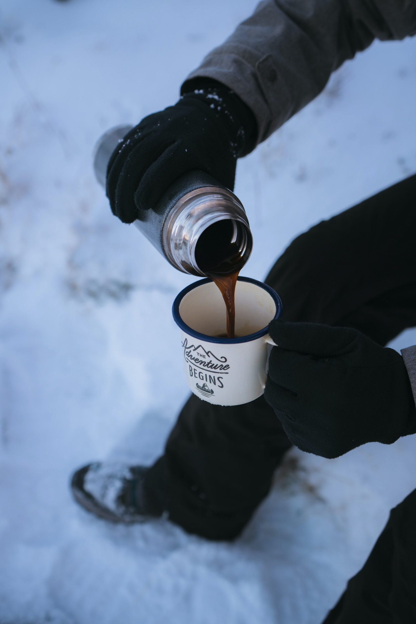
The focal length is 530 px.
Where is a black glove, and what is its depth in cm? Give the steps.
Pixel: (180, 147)
Edges: (107, 195), (245, 105)
Size in pixels = √((245 - 107)² + (195 - 105)²) = 165 px
Real size ≈ 14.9 cm
Depth = focal length × real size / size in pixels = 530 × 14.9 / 165 = 47.9 cm
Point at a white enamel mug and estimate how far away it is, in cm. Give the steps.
Pixel: (223, 354)
Edges: (224, 404), (239, 277)
Size in pixels = √((239 - 224)² + (404 - 277)²) = 128 px
Real size ≈ 10.1 cm
Depth = focal length × real size / size in pixels = 530 × 10.1 / 128 = 41.8 cm
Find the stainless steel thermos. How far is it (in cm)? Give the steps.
Pixel: (187, 215)
Edges: (96, 149), (247, 259)
Size in pixels = √((247 - 96)² + (259 - 149)²) = 187 px
Real size ≈ 15.1 cm
Depth = focal length × real size / size in pixels = 530 × 15.1 / 187 = 42.8 cm
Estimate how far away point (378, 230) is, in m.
0.548
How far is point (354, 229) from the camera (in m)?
0.553
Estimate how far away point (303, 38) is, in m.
0.570
